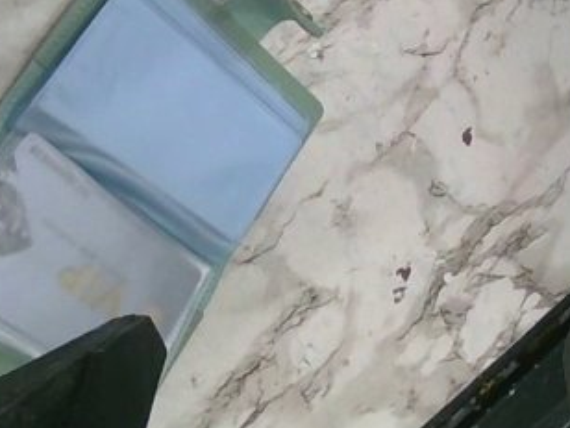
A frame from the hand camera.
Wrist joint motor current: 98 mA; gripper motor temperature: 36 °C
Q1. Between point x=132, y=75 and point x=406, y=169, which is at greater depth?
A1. point x=406, y=169

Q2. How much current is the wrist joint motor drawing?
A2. The wrist joint motor is drawing 98 mA.

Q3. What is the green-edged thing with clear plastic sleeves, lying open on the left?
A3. A card holder or wallet

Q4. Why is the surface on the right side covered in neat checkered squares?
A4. It isn't; it has a marble-like veined pattern.

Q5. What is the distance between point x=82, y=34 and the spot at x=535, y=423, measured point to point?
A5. 0.371 m

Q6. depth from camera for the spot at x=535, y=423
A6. 0.462 m

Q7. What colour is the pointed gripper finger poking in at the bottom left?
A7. The gripper finger at the bottom left is black.

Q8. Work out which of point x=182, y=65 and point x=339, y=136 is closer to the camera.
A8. point x=182, y=65

